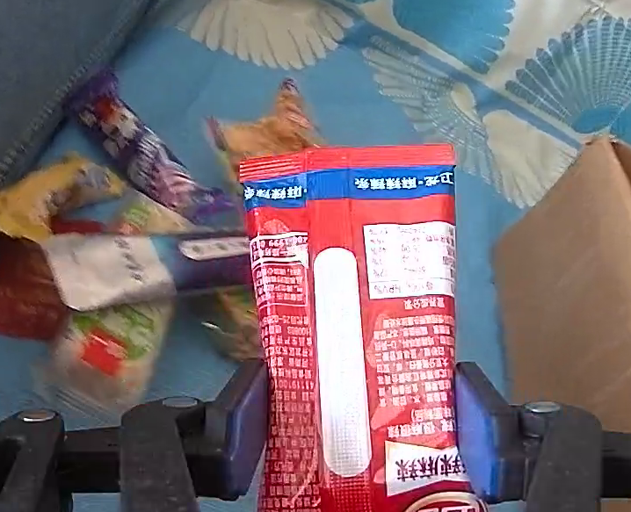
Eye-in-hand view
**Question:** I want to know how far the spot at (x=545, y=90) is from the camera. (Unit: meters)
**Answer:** 0.635

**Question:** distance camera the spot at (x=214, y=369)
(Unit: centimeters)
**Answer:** 30.5

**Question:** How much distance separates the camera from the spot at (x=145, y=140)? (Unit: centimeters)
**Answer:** 35.2

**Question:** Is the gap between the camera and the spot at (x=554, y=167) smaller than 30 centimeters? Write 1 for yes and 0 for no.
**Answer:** 0

